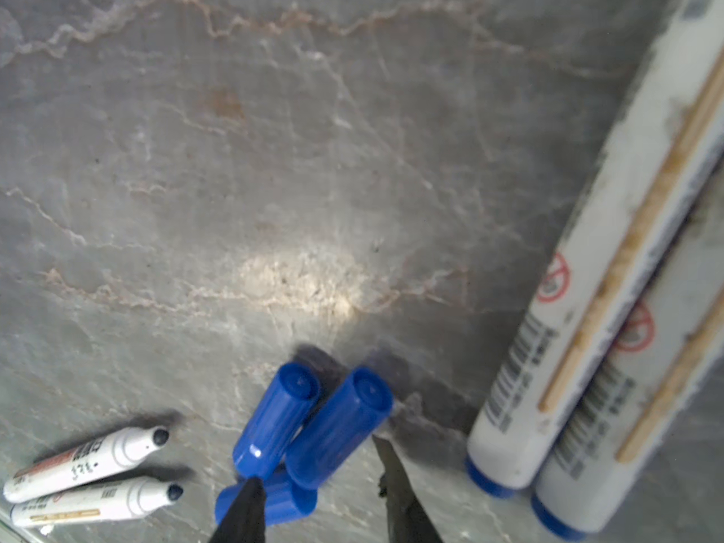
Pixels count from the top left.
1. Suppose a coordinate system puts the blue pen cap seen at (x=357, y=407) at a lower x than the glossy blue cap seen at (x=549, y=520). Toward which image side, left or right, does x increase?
right
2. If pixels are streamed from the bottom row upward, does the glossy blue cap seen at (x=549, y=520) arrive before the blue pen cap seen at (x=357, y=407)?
yes
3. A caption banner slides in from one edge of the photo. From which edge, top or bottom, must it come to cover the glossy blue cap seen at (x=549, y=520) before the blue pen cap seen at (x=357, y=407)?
bottom
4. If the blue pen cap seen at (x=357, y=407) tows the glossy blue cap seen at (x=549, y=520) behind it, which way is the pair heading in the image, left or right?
left
